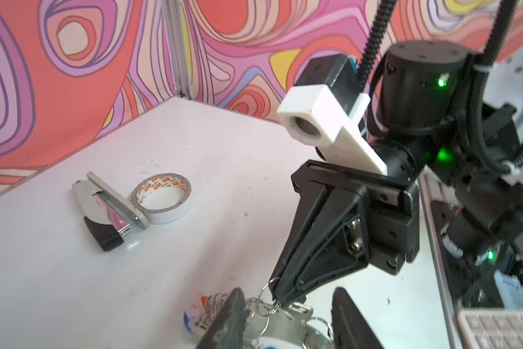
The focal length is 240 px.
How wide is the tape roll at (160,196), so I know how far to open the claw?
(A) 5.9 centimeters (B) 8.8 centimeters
(B) 8.8 centimeters
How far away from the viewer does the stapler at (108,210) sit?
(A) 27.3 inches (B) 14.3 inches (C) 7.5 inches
(B) 14.3 inches
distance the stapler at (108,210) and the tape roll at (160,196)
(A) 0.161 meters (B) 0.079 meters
(B) 0.079 meters
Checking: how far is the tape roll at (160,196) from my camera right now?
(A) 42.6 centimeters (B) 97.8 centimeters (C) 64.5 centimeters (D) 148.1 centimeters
(A) 42.6 centimeters
